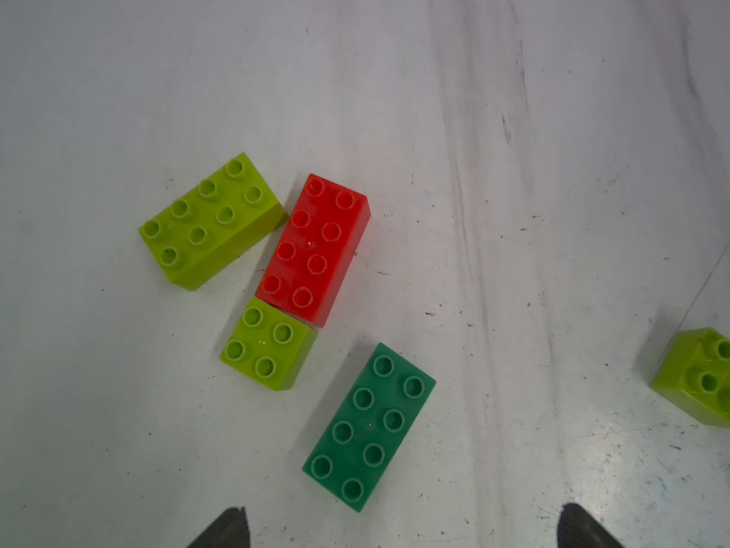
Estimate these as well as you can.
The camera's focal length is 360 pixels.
In a left-right flipped copy of this picture, which side would the long lime brick at (x=210, y=219) be on relative to the dark green brick at (x=370, y=428), left or right?

right

Someone sees this photo reflected in a mirror. Which half, right or left, should they look at to find the long lime brick at (x=210, y=219)?

right

